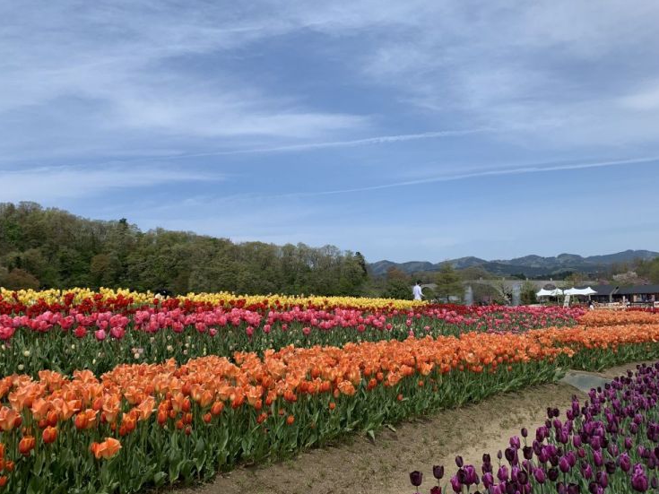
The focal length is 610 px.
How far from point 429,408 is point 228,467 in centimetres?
295

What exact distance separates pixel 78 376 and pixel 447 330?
9.98 m

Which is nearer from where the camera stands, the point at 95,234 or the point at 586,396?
the point at 586,396

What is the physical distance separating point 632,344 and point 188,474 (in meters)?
10.6

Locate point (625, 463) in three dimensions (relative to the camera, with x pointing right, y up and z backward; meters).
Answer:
(1.88, -1.38, -3.79)

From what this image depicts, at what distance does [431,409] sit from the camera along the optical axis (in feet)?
22.8

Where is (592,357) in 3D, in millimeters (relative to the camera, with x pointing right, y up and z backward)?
(4766, -2003, -10814)

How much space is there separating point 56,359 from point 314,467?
152 inches

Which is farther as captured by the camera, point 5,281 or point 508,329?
point 5,281

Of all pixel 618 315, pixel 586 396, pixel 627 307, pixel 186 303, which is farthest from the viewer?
pixel 627 307

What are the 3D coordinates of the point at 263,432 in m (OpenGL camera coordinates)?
(-0.53, -1.50, -4.96)

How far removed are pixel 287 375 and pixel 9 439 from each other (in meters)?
2.25

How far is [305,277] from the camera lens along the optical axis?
66169 mm

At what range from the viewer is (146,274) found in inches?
2682

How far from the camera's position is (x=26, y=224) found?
7350 centimetres

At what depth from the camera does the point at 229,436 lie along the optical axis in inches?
191

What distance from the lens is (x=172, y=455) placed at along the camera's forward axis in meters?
4.27

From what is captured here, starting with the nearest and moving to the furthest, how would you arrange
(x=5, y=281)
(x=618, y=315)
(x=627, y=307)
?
(x=618, y=315)
(x=627, y=307)
(x=5, y=281)

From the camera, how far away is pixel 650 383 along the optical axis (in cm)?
674

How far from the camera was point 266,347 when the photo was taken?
30.4 ft

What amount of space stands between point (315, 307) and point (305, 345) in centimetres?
511

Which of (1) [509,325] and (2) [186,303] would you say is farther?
(1) [509,325]

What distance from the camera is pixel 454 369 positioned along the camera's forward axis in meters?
7.81
